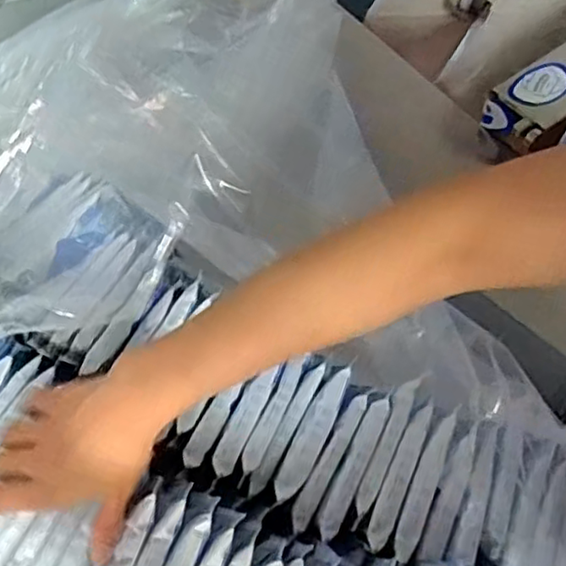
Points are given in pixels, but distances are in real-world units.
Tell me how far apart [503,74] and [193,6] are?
0.61 m

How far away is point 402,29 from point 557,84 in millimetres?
704

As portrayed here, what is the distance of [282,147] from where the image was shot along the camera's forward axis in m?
0.55

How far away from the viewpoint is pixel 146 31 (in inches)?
41.82

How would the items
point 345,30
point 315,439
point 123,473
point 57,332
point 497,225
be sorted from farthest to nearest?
point 345,30 > point 57,332 > point 315,439 > point 123,473 > point 497,225

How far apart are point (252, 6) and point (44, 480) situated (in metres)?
0.99

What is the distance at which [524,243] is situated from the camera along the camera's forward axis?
1.031 feet

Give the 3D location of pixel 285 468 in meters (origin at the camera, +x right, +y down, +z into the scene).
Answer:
(0.003, 0.148, 0.528)

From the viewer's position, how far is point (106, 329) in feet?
1.98

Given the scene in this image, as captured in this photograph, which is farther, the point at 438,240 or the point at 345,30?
the point at 345,30

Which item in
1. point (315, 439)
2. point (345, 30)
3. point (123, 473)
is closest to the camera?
point (123, 473)

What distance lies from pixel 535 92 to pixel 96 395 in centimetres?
73.6

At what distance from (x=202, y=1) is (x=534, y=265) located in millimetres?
946

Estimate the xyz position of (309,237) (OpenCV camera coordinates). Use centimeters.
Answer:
(2.5, -4.3, 58.6)

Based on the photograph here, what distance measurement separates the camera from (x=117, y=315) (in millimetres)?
606

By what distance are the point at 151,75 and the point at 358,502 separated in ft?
2.54

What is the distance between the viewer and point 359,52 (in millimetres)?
1107

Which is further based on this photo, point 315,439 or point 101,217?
point 101,217

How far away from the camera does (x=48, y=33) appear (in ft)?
3.45

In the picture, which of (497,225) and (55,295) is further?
(55,295)

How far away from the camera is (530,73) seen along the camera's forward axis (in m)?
0.86

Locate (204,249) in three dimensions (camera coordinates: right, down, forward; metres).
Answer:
(-0.072, -0.032, 0.593)

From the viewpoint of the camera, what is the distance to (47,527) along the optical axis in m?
0.46
